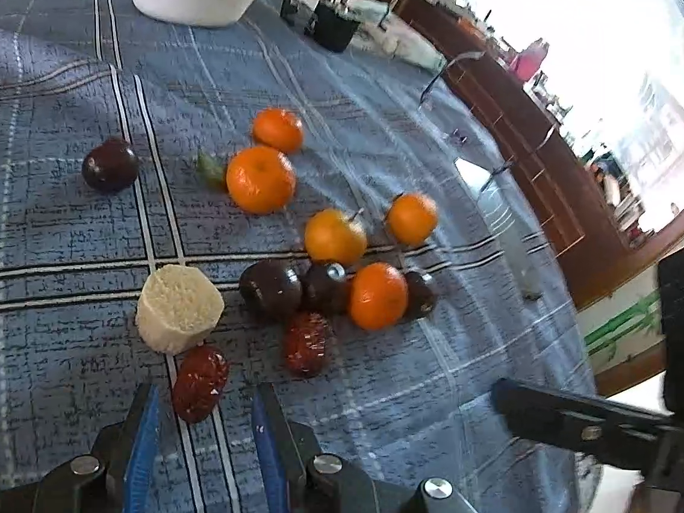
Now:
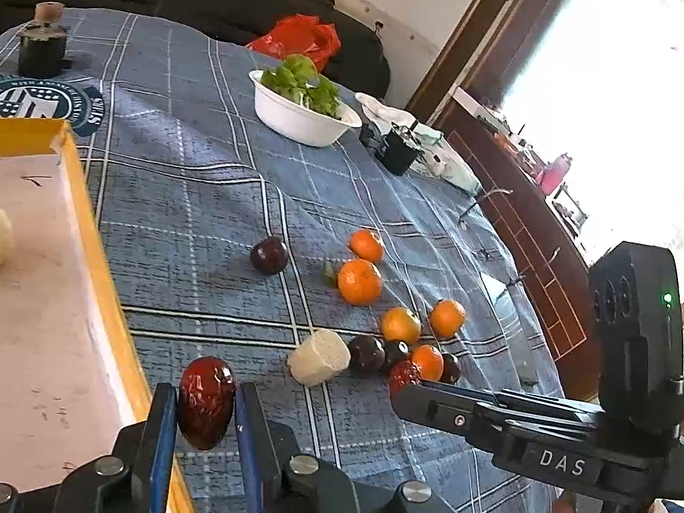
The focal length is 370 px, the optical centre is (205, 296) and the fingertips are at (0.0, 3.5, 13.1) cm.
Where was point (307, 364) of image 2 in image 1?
[148, 326]
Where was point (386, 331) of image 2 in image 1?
[312, 247]
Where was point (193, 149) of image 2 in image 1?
[32, 60]
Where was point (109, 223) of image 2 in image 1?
out of view
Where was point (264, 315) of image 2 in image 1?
[101, 253]
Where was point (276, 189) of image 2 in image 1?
[134, 79]
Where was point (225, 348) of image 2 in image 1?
[38, 314]
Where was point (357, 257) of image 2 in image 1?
[259, 145]
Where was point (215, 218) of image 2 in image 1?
[47, 134]
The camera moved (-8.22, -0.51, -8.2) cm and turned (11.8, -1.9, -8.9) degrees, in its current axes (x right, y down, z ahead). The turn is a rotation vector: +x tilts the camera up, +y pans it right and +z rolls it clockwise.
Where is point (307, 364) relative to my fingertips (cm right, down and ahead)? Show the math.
Same point in image 1: (148, 326)
Lens distortion: small
Corrected for the turn = (148, 326) rotated by (-11.8, 1.9, 8.9) degrees = (149, 396)
Shift in x = 149 − 307 = -158 px
Pixels from centre = 149 − 205 = -56 px
Depth = (focal length × move right − pixels from centre × move ahead) / shift = (370 × (-8.22) − (-56) × (-8.2)) / (-158) = (-3041.4 − 459.2) / (-158) = -3500.6 / (-158) = 22.2 cm
Right of the camera ≈ 6.3 cm
Down from the camera ≈ 4.3 cm
From the fingertips = (right, down, depth) − fingertips = (6.3, 4.3, 22.2) − (0.0, 3.5, 13.1) = (6.3, 0.8, 9.1) cm
Between the fingers? no
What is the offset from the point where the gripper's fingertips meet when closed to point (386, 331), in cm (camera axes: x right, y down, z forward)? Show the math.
Same point in image 1: (312, 247)
Lens distortion: too large to triangulate
Depth ≈ 26.8 cm
Right of the camera ≈ 14.3 cm
Down from the camera ≈ 2.8 cm
From the fingertips = (right, down, depth) − fingertips = (14.3, 2.8, 26.8) − (0.0, 3.5, 13.1) = (14.3, -0.7, 13.7) cm
Between the fingers? no
